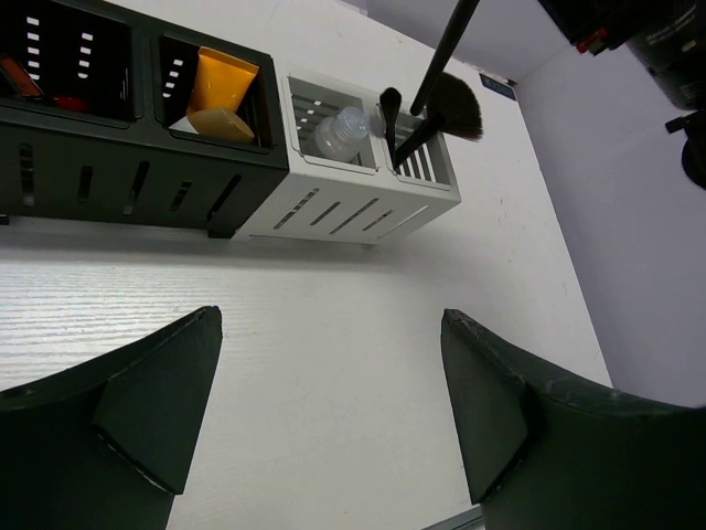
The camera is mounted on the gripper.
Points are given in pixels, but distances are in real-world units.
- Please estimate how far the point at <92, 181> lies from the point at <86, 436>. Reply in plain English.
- Approximately 255 millimetres.
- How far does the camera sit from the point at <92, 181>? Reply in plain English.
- Its depth is about 282 millimetres.
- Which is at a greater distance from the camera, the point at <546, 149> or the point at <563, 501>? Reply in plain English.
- The point at <546, 149> is farther.
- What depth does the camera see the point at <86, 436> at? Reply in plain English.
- Maybe 74 millimetres.
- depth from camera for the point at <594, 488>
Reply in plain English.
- Somewhere near 60 millimetres.
